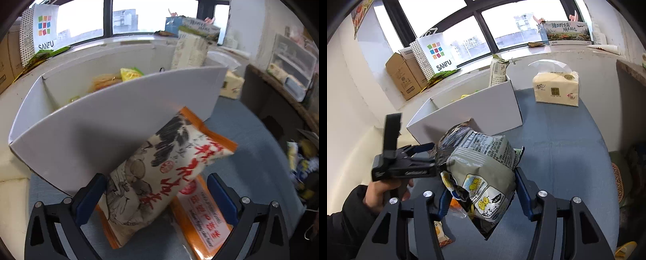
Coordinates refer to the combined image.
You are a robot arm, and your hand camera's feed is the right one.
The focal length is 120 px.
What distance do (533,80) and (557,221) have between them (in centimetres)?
33.3

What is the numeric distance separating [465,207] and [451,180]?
2.4 cm

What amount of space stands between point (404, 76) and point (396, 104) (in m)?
0.234

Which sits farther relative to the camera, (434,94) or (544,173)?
(434,94)

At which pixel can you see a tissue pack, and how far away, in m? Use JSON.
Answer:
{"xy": [556, 88], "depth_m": 0.264}

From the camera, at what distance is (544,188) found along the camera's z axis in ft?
0.554

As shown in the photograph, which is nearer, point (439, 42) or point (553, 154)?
point (553, 154)

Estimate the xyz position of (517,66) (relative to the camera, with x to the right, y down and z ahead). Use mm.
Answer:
(124, -268, 391)

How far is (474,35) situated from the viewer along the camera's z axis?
753 mm

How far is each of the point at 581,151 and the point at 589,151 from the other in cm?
1.7

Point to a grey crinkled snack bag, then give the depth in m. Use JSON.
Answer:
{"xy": [478, 172], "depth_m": 0.079}

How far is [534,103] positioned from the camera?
34.0 cm

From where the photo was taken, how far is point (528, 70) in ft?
1.270

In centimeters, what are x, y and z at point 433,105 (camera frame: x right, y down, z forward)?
(-20.3, -13.3, 44.7)

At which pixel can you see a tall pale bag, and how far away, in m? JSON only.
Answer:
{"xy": [498, 70], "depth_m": 0.254}

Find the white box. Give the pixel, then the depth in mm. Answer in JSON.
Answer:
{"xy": [478, 108], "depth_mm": 262}

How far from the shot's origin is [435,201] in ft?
0.229

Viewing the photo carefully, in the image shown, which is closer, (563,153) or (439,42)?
(563,153)

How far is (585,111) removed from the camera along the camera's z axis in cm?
23.5

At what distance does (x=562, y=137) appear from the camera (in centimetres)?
21.9

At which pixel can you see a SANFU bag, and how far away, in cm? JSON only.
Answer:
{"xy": [435, 54], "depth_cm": 73.1}

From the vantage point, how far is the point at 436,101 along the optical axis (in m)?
0.449
